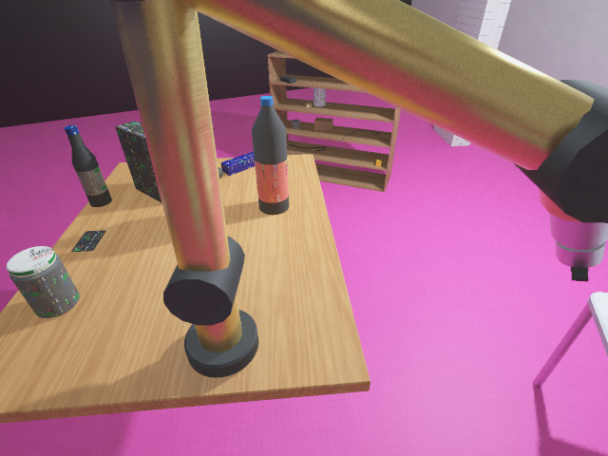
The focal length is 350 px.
depth from camera for the box seen at (238,163)
around 1182 millimeters
From the camera's point of view, is the bottle seen at (87,170) more than 600 millimeters away? Write 1 for yes and 0 for no.
1
What's the range from the camera to the surface at (451,185)?
around 2447 millimeters
